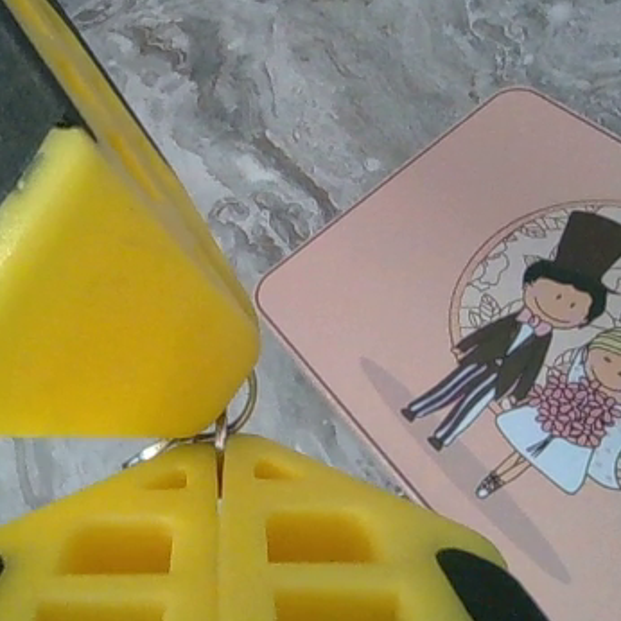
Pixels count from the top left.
Left or right: which way must the jaws travel to line up with the cartoon couple?
Answer:
right
How far should I advance the hand so its fingertips are level with the cartoon couple, in centimeters? Round it.
Answer:
13
